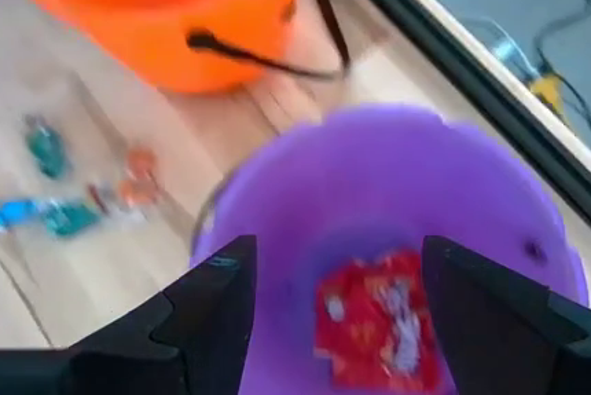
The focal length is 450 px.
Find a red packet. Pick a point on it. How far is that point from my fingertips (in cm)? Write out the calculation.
Where the fingertips would meet: at (352, 258), depth: about 10.9 cm
Red packet: at (380, 321), depth: about 27.9 cm
Forward = object depth - fingertip depth = 27.9 - 10.9 = 17.0 cm
Right of the fingertips: about 3.4 cm
Down from the fingertips: about 6.8 cm
Straight-line distance = sqrt(forward^2 + right^2 + down^2) = sqrt(17.0^2 + 3.4^2 + 6.8^2) = 18.6 cm
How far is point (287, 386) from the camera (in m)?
0.264
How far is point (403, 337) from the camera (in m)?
0.278
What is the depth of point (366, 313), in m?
0.280
